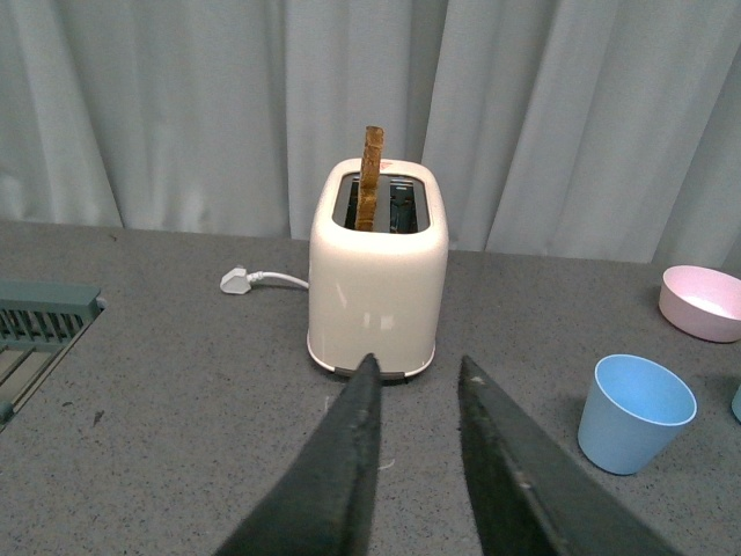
Before I go further, how long is the cup at pixel <616, 439>? Roughly 10.3 cm
What's the range from the camera to the cup at pixel <616, 439>? Roughly 37.5 cm
